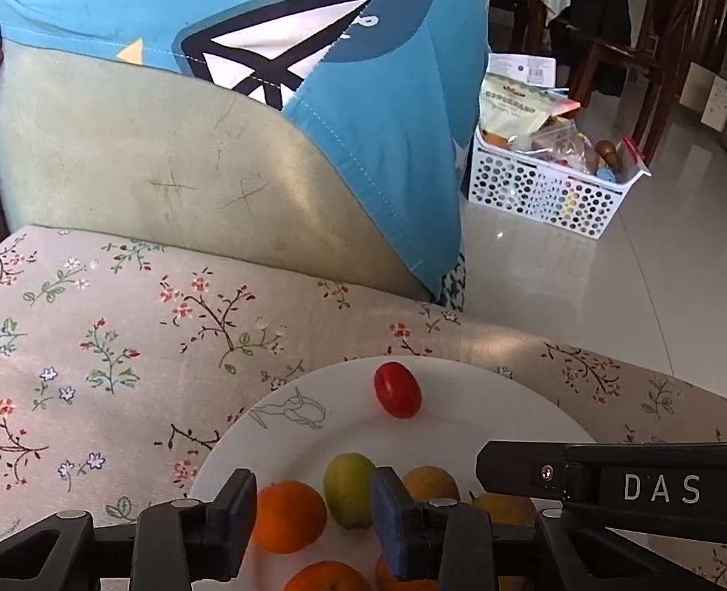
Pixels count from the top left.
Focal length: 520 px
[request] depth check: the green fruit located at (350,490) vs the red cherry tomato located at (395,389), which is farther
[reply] red cherry tomato
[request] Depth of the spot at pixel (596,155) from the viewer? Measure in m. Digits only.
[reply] 1.151
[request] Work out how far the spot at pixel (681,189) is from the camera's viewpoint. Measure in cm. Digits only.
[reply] 174.7
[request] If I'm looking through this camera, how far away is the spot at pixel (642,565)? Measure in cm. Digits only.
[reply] 7.1
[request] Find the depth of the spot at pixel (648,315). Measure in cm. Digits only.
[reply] 98.5
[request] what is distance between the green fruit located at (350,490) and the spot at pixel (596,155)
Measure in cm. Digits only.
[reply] 119.3
